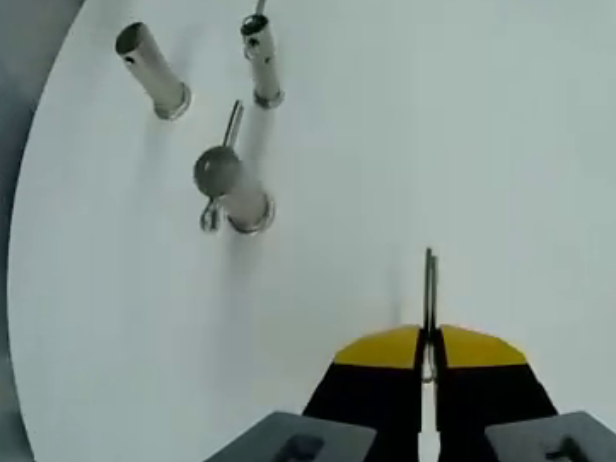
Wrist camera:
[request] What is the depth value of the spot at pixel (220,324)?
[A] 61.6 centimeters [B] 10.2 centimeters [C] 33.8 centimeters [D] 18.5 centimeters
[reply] D
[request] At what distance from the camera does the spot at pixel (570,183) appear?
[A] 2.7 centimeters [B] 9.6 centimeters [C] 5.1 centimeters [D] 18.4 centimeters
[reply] D
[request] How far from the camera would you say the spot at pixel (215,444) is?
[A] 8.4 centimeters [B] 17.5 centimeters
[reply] B
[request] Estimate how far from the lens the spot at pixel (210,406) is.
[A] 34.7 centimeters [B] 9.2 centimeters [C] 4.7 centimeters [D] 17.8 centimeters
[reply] D
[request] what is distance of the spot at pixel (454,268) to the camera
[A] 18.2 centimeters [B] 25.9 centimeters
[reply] A
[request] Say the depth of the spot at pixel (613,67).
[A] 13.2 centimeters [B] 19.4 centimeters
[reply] B
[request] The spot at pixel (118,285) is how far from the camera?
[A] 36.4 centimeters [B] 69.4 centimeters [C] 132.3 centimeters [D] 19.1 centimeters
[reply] D
